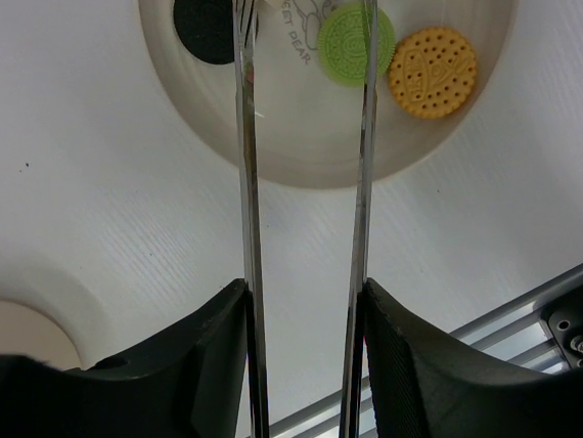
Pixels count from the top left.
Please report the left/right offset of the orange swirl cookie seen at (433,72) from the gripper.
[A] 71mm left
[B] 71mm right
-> B
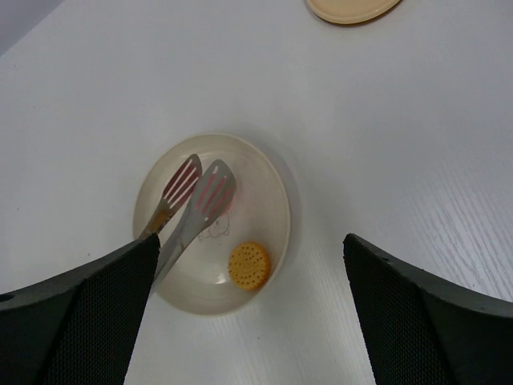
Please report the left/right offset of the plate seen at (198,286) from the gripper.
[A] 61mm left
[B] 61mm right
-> A
